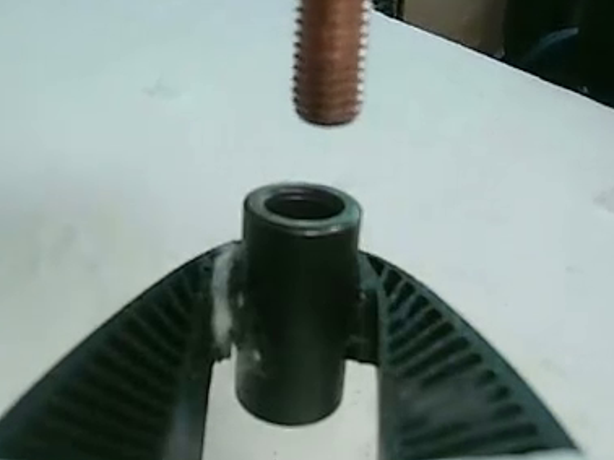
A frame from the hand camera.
Query: How long is the black sleeve at column 301, row 241 please (m)? No need to be exact.
Result: close to 0.04 m
Query: how wide would u say the black sleeve at column 301, row 241 is
Report lengths in m. No need to be exact.
Result: Something like 0.02 m.
Query: How far off is the black sleeve at column 301, row 241 from whoever took this picture (m)? No need to be exact.
Result: It's about 0.12 m away.
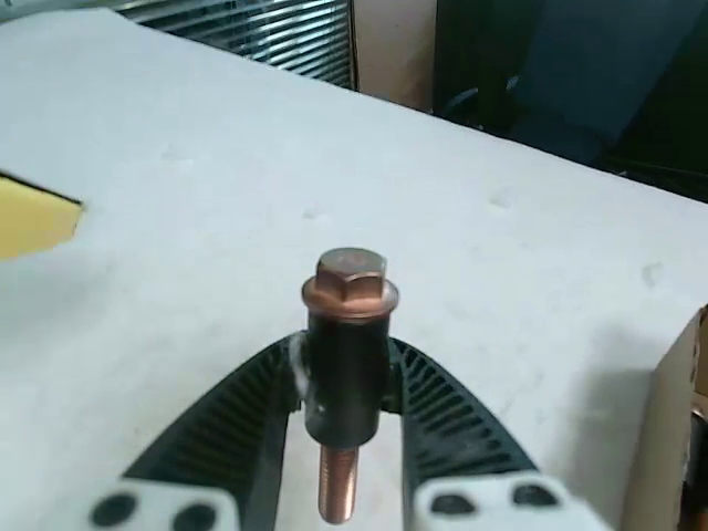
Query: how wide would u say the smooth black cylindrical sleeve at column 346, row 370 is
Report lengths in m. No need to be exact.
Result: Something like 0.02 m.
Query: How far off is the smooth black cylindrical sleeve at column 346, row 370 from whoever took this picture (m)? No need to be exact.
Result: It's about 0.11 m away.
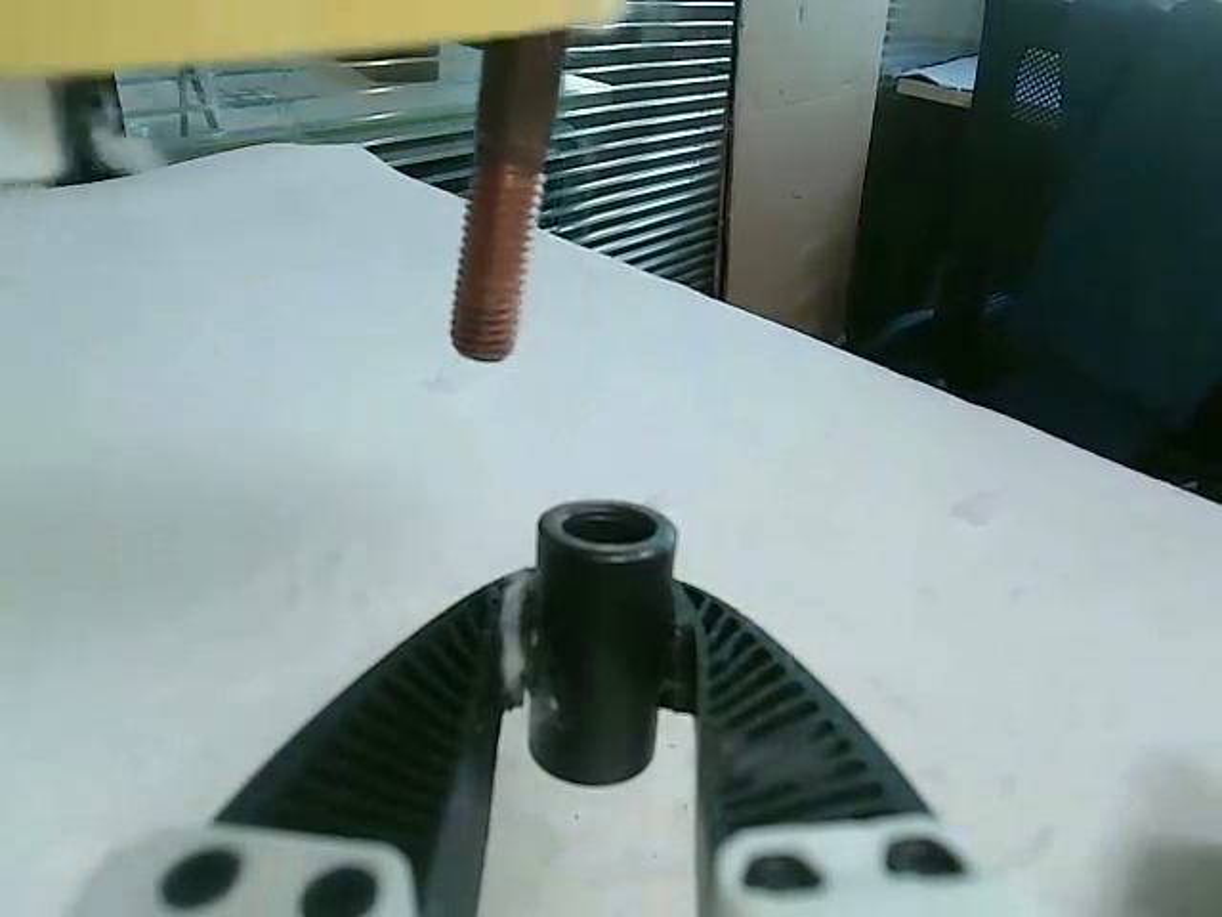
Query: How far off is the black sleeve at column 602, row 640 from whoever took this picture (m)? No need to be exact.
Result: It's about 0.12 m away.
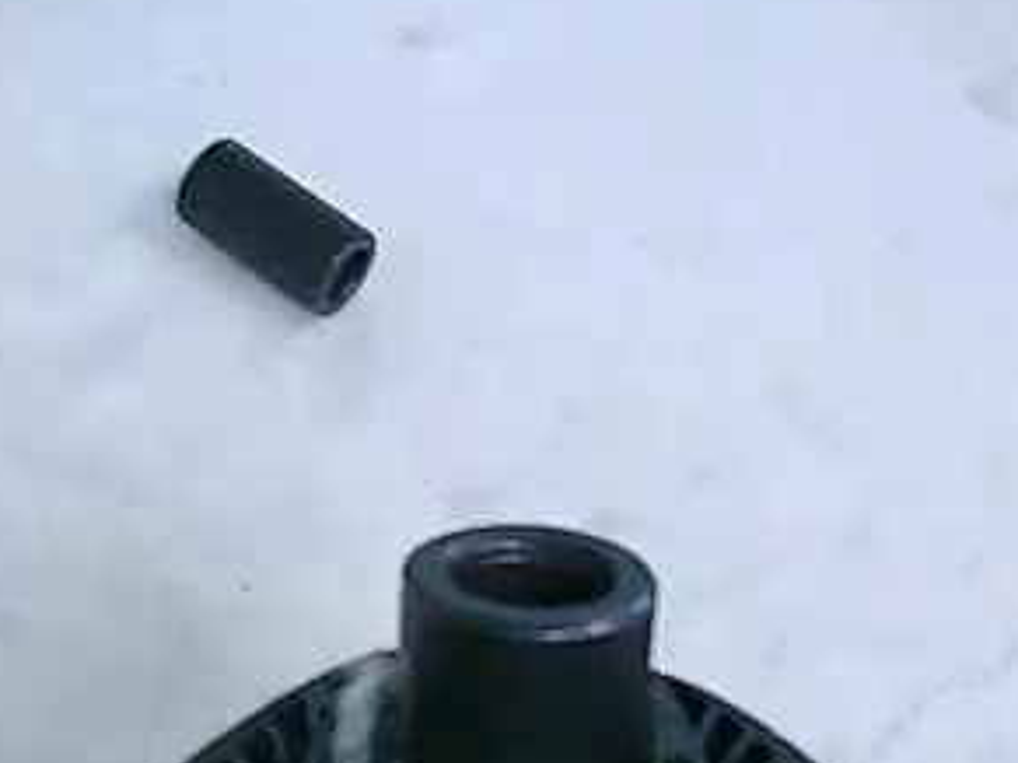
Query: How far off is the loose sleeve at column 281, row 222 from whoever took this picture (m)? No need to be exact.
Result: It's about 0.28 m away.
